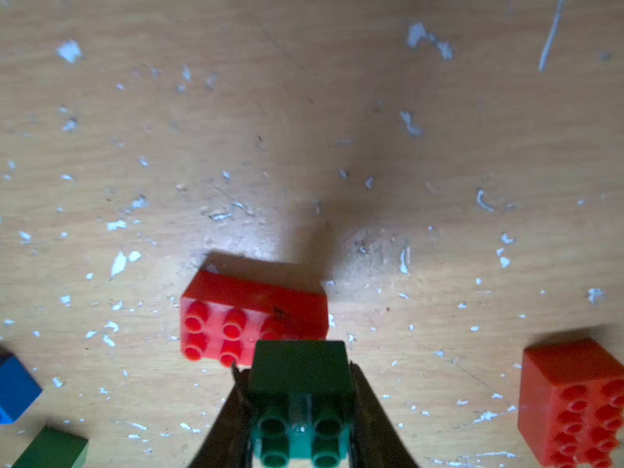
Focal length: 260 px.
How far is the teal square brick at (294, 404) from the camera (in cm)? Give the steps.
Real size: about 2.9 cm
Endpoints: (254, 404), (354, 404)
Apparent size = 354 - 254 = 100 px
Distance from the camera = focal length * real size / apparent size = 260 * 2.9 / 100 = 7.5 cm
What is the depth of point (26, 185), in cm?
11.2
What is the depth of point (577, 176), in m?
0.098
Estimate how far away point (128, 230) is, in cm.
11.8
